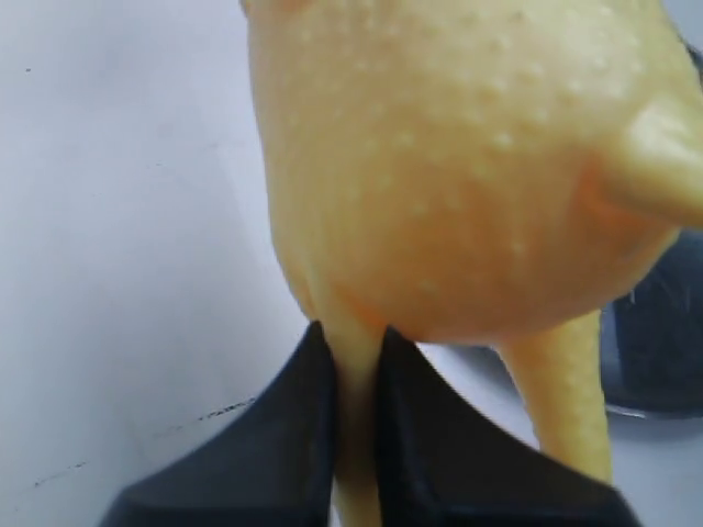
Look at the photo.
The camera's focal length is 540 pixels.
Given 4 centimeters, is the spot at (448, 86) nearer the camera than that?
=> no
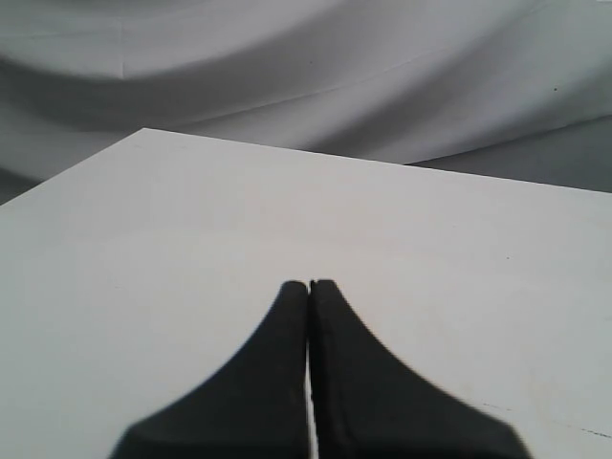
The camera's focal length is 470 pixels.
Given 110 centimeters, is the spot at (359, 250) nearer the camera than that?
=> yes
